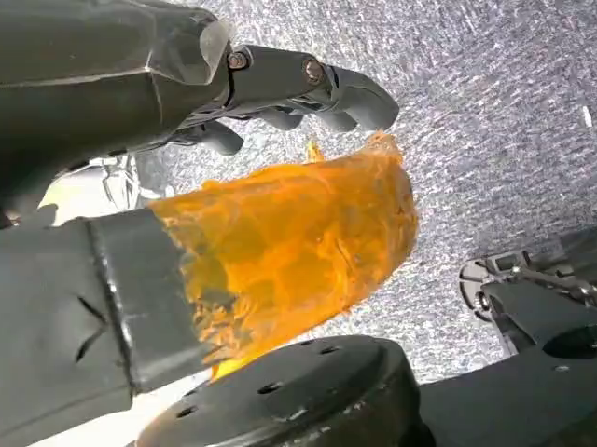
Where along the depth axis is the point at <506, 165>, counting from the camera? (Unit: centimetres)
51.8 centimetres.

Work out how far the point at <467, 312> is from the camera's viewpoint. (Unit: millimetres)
591 millimetres.

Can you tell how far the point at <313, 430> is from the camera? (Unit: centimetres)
11.1 centimetres.

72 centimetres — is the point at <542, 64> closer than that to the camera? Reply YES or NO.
YES.

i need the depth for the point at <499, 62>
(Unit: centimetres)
50.4 centimetres.

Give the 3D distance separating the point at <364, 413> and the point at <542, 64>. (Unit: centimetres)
50.9 centimetres.

